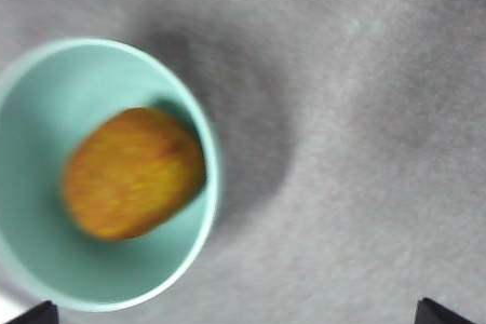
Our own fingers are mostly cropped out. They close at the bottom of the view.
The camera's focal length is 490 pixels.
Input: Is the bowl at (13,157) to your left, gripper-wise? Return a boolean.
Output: True
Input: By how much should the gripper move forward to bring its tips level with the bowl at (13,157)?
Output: 131 millimetres
